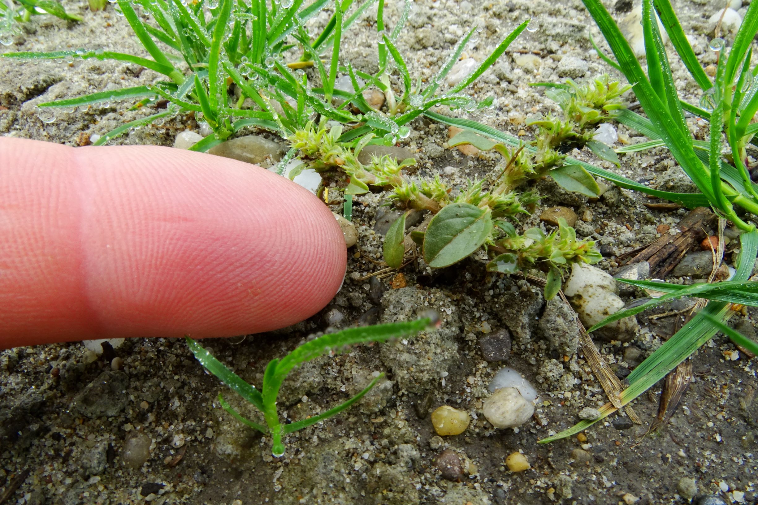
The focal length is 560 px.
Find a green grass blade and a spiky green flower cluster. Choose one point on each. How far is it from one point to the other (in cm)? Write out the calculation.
Green grass blade: pixel (571, 161), depth ~ 5.8 cm
Spiky green flower cluster: pixel (579, 110), depth ~ 4.9 cm
Offset across the image ~ 0.4 cm
Depth offset = 5.8 - 4.9 = 0.9 cm
Total distance = sqrt(offset across the image**2 + depth offset**2) = sqrt(0.4**2 + 0.9**2) = 1.0 cm
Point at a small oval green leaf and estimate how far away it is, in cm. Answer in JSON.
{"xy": [456, 233], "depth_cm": 4.6}
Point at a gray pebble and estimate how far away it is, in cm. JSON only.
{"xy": [250, 149], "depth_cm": 6.1}
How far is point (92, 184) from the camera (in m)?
0.041
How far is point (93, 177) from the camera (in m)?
0.042
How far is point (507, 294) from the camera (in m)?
0.053
